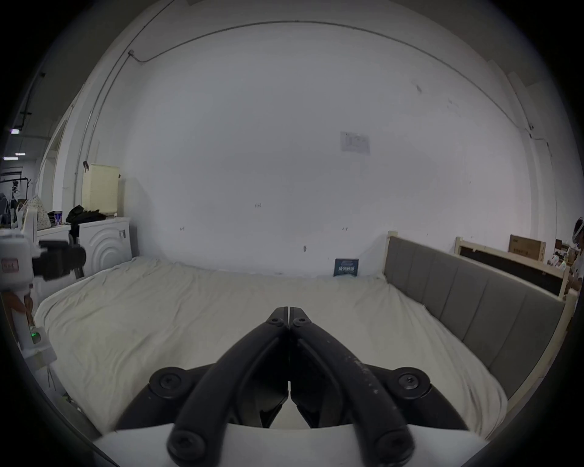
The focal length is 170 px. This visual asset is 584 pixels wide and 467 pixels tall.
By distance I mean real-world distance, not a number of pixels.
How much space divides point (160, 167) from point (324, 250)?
1546 millimetres

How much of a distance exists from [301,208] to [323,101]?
33.74 inches

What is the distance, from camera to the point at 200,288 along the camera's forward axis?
810mm

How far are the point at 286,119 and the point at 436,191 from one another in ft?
4.394

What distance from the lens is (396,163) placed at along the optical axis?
1093 mm

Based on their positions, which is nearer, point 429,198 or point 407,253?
point 407,253

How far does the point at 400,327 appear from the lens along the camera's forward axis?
518mm

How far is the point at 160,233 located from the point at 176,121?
3.319ft

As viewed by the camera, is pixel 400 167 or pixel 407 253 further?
pixel 400 167

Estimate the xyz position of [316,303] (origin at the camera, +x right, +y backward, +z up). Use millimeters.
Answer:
(115, -762, -327)

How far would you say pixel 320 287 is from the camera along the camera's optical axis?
0.946 m

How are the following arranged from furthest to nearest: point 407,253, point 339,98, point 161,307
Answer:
point 339,98, point 407,253, point 161,307

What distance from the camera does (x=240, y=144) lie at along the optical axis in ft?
3.639

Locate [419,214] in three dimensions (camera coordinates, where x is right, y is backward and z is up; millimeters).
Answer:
(1012, -1132, 153)

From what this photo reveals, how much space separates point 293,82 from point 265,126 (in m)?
0.476

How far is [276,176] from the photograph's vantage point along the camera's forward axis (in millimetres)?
1137

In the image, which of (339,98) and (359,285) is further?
(339,98)

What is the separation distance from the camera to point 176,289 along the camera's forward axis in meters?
0.742

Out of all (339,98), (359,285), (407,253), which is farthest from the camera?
(339,98)

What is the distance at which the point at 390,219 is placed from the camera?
115.0 centimetres

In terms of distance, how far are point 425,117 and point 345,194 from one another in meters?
1.146

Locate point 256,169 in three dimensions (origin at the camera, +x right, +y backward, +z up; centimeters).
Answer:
(-24.8, -113.3, 44.9)

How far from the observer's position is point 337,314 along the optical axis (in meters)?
0.662
